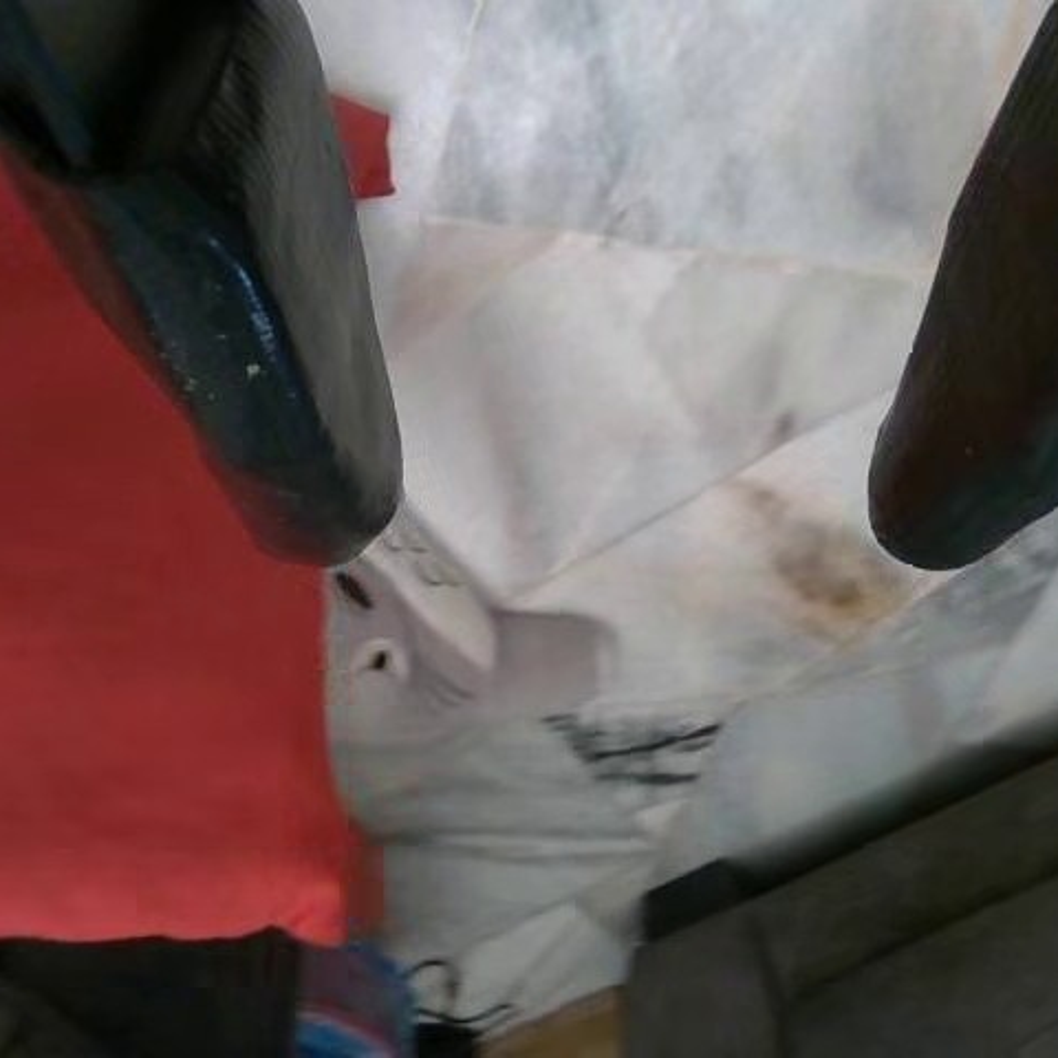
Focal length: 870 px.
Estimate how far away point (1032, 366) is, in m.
0.069
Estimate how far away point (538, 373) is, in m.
0.761
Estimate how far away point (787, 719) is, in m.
0.995
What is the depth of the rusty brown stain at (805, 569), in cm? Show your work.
Actual span ≈ 10.6 cm
Opposite edges: (785, 611), (829, 522)
Span in pixels = √((829 − 785)² + (611 − 522)²) = 99 px
Depth = focal length × actual span / span in pixels = 870 × 10.6 / 99 = 93.2 cm
